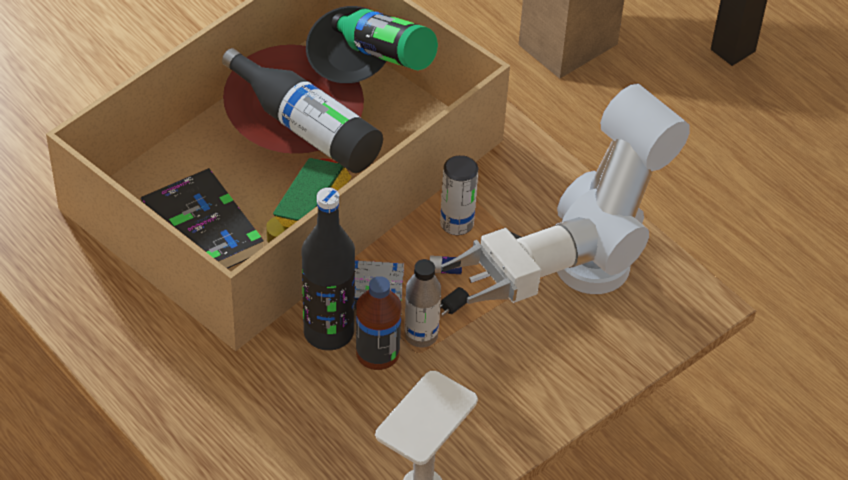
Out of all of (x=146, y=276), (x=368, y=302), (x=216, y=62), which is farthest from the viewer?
(x=216, y=62)

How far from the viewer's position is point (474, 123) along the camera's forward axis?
3019 millimetres

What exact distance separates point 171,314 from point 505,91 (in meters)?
0.64

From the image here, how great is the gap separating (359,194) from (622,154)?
1.300ft

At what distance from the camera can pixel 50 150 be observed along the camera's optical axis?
2.90 meters

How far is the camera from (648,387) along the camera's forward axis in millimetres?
2821

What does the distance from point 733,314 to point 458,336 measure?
421 mm

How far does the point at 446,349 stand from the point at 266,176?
1.442 feet

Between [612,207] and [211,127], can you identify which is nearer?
[612,207]

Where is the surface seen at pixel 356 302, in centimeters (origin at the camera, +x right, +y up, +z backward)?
(-10.1, -9.4, -287.8)

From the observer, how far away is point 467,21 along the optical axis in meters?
4.51

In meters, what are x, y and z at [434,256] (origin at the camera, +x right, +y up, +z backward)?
(0.016, -0.025, -2.933)

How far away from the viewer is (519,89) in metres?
4.37

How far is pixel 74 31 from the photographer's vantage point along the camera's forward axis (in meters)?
3.26

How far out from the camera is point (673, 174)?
4216 millimetres

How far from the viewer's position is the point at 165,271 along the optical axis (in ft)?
9.35

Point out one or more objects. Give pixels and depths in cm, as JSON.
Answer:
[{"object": "book", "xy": [207, 217], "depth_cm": 296.3}]

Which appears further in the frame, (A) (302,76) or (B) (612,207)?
(A) (302,76)
